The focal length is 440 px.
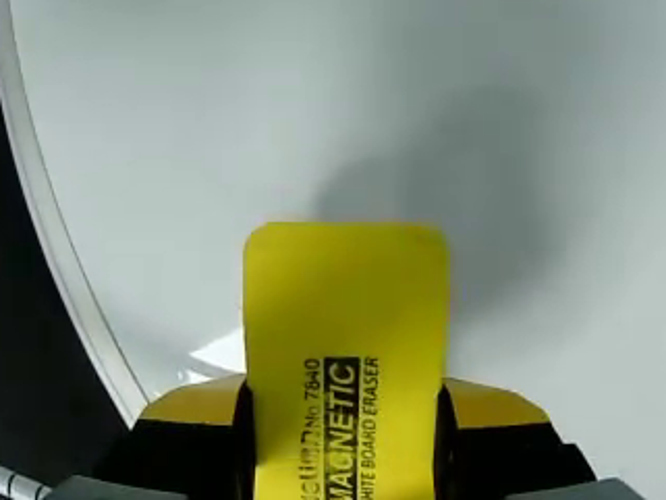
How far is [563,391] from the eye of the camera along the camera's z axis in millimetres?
166

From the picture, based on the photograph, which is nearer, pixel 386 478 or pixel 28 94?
pixel 386 478

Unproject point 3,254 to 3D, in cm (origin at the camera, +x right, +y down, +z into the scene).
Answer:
(-16.4, 0.8, 17.3)

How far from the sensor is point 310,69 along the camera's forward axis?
0.535ft

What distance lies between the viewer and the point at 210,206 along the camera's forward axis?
0.548 ft

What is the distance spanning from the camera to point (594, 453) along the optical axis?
16.7cm

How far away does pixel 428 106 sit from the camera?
16.2 cm

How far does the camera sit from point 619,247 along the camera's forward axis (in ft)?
0.53

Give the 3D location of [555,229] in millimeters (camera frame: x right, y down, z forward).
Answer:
(90, -6, 163)

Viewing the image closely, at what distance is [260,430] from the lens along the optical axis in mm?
93

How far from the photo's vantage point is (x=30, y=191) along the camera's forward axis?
17.0cm

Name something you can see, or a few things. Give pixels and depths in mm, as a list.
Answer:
- yellow eraser [345,391]: 93 mm

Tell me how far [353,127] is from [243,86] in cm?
4.8

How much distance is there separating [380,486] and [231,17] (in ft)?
0.58

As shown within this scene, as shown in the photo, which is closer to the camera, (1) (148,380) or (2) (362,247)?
(2) (362,247)

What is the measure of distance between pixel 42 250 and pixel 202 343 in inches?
3.50

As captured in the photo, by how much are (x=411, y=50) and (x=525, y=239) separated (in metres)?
0.09
